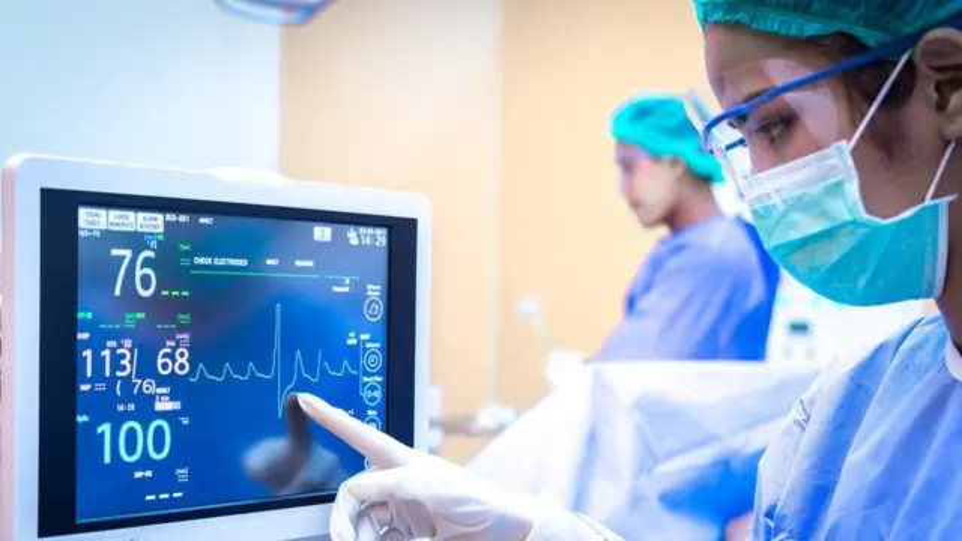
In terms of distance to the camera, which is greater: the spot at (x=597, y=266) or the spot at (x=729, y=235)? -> The spot at (x=597, y=266).
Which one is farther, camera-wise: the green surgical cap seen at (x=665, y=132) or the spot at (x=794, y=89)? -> The green surgical cap seen at (x=665, y=132).
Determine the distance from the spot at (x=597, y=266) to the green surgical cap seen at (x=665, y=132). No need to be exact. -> 0.4 metres.
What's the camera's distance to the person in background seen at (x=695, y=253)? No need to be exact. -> 2.4 metres.
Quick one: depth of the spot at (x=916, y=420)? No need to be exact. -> 1.4 metres.
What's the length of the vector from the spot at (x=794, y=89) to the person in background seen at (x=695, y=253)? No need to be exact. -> 1.1 metres.
